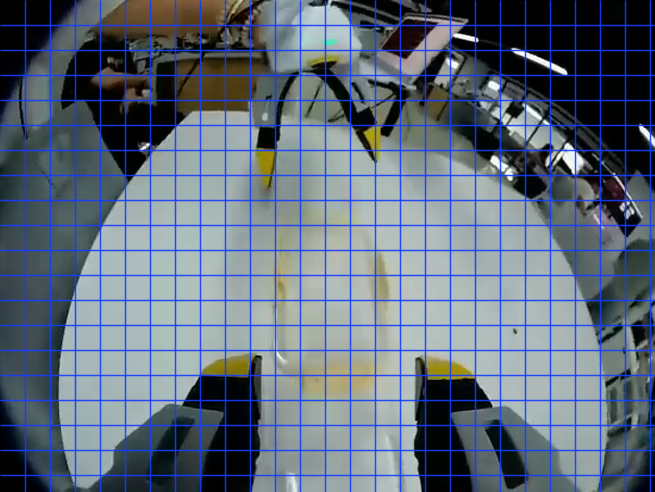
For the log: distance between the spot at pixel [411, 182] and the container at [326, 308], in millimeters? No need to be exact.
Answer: Roughly 314 mm.
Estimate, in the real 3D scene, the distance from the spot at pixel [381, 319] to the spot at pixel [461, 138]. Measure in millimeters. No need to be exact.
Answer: It's about 5006 mm.
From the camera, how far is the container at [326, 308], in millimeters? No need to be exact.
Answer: About 221 mm.
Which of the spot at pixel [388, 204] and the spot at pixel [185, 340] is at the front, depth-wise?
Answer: The spot at pixel [185, 340] is nearer.
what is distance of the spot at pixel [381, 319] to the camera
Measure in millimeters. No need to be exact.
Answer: Around 227 mm.
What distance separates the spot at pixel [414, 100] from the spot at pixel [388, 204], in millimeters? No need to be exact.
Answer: My estimate is 5825 mm.
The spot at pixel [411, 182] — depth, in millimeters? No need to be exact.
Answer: 420 mm from the camera.
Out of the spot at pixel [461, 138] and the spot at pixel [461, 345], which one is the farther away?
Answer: That would be the spot at pixel [461, 138].
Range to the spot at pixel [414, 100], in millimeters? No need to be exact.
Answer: The depth is 4601 mm.
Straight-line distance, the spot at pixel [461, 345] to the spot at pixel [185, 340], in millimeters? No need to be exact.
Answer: 292 mm
